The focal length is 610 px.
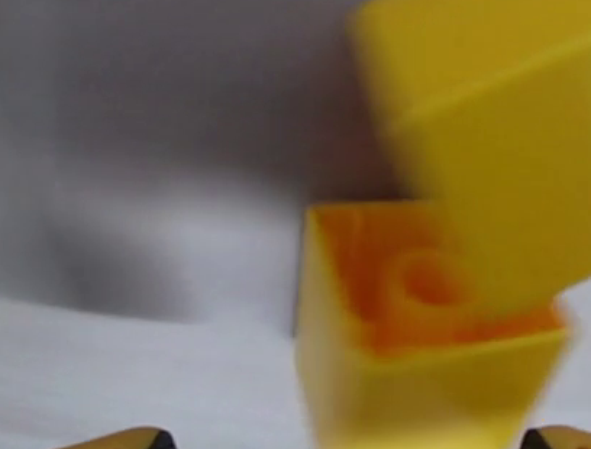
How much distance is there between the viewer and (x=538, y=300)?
2.67 inches

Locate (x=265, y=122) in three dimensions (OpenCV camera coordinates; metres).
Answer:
(-0.004, -0.015, 0.088)

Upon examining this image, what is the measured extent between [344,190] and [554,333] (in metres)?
0.040

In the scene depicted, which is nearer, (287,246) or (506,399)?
(506,399)

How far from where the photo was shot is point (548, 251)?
63 millimetres

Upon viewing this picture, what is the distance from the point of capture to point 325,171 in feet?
0.308

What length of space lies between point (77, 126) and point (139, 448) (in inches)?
1.91

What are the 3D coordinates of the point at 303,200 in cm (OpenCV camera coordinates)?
(0.1, -0.4, 9.7)

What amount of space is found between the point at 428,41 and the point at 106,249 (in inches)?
2.61

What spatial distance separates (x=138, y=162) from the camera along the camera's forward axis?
0.091 metres

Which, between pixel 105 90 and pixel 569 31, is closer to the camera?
pixel 569 31

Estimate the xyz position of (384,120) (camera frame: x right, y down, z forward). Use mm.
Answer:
(13, -15, 89)

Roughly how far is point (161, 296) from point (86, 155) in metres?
0.031

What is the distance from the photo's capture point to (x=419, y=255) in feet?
0.282

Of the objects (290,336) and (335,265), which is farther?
(290,336)

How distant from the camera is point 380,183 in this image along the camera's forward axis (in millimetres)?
96

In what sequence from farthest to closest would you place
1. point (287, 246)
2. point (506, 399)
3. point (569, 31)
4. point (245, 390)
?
point (245, 390) > point (287, 246) > point (506, 399) > point (569, 31)

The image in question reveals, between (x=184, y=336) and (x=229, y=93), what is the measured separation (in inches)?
2.05

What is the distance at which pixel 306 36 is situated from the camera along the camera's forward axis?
0.080 m

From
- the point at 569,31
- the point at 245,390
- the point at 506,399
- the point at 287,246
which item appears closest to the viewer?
the point at 569,31

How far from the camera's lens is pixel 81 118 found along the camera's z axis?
0.086 meters

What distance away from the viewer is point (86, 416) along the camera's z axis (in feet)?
0.438

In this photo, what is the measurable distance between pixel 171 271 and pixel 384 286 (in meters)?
0.040
